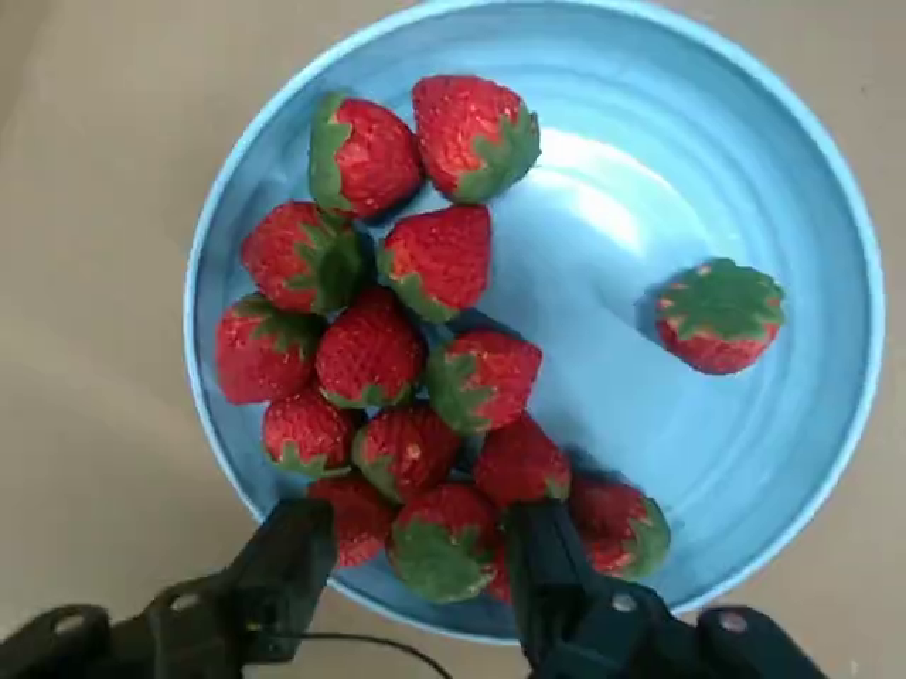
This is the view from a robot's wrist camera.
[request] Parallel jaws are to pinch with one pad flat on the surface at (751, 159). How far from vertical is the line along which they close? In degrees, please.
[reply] 44
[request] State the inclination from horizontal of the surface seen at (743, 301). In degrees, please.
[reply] 52
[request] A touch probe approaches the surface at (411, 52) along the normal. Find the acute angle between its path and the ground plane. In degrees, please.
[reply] 33
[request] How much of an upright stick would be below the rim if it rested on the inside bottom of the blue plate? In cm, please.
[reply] 2.4
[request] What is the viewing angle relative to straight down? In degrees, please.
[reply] 18
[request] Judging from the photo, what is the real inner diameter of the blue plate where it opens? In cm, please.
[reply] 19.1
